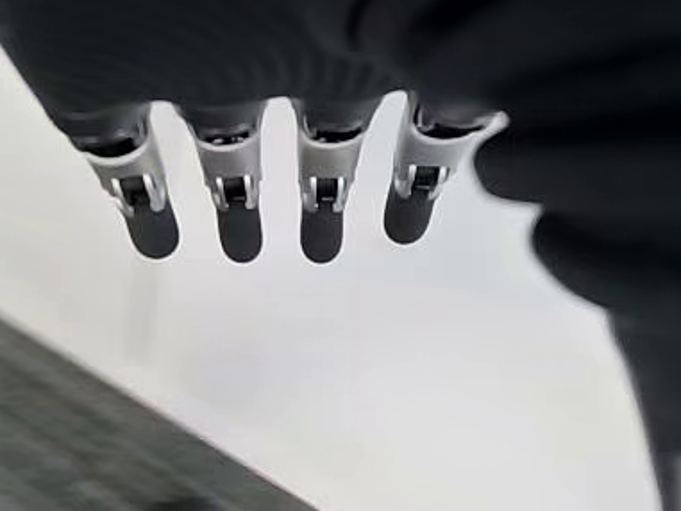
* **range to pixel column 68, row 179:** 39 cm.
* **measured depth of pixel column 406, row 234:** 17 cm.
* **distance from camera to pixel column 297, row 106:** 13 cm.
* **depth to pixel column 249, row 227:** 17 cm.
